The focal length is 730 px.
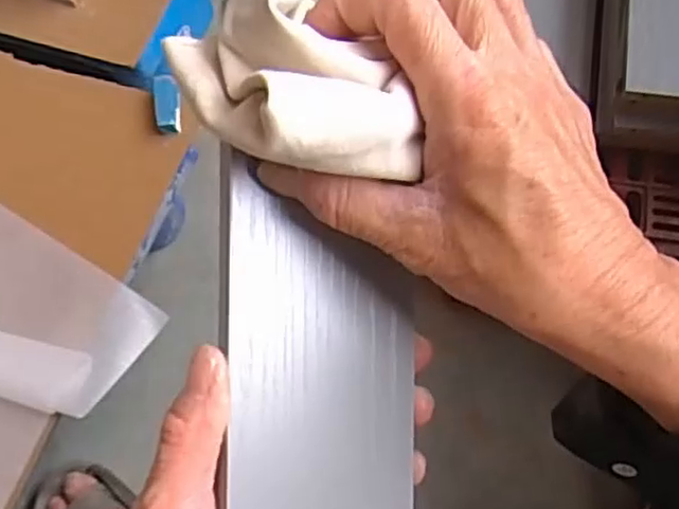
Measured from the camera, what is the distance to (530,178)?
230mm

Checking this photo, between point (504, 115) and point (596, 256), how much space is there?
0.056 metres

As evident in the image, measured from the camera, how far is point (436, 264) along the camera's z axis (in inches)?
9.76

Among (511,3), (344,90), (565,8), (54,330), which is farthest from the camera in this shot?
(54,330)

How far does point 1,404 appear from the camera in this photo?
2.343 ft

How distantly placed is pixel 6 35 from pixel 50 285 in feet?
1.041

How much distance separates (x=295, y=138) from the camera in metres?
0.223

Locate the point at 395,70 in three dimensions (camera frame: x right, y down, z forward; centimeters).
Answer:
(2.0, -6.3, 24.6)

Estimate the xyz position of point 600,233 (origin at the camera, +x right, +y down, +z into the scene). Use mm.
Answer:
(88, -7, 235)

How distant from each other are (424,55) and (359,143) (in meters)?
0.036

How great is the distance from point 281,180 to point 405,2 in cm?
7.7

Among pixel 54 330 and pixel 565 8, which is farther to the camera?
pixel 54 330

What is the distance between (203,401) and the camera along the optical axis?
27.1 cm

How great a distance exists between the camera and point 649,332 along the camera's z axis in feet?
0.747

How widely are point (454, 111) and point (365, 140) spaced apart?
1.18 inches

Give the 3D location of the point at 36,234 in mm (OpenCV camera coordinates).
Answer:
(-292, -20, 761)

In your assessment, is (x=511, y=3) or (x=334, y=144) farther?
(x=511, y=3)

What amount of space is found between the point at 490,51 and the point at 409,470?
179 mm

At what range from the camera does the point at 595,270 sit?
0.761 ft

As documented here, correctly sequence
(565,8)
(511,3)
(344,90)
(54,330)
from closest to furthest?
(344,90)
(511,3)
(565,8)
(54,330)

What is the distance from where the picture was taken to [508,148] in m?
0.229

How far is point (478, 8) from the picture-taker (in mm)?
249

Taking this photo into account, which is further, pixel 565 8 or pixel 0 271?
pixel 0 271
